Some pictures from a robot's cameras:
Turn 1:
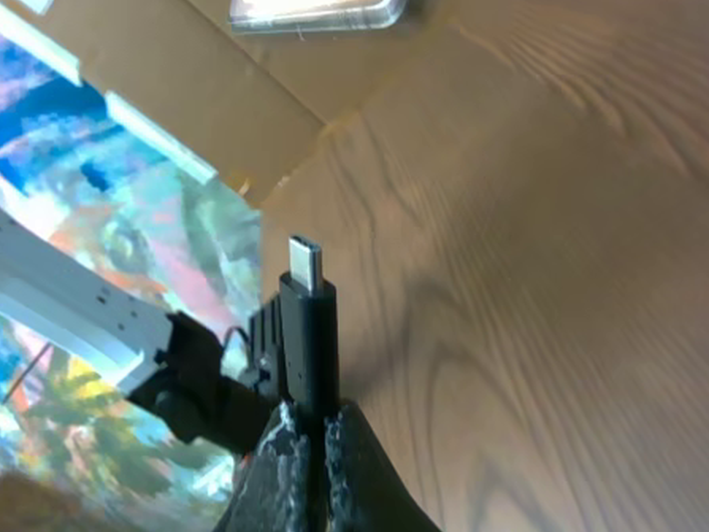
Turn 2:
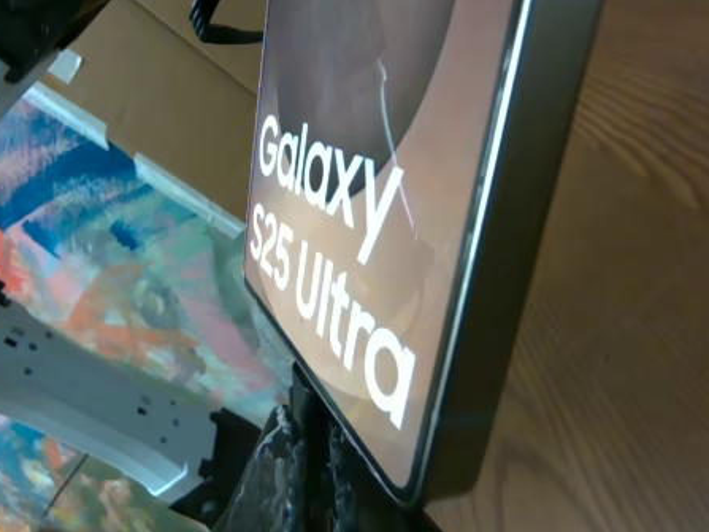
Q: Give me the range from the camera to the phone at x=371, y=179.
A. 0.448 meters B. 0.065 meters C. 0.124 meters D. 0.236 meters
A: B
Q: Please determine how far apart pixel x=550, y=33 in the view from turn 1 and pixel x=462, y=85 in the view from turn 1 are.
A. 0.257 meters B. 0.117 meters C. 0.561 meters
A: B
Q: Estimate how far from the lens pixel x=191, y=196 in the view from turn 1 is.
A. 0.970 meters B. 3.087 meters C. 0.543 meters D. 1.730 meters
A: A
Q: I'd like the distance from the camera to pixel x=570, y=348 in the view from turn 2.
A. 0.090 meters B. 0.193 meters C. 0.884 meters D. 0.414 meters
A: D
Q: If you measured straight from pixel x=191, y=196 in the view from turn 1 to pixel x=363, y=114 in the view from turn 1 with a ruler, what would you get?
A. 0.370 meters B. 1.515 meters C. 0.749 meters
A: A
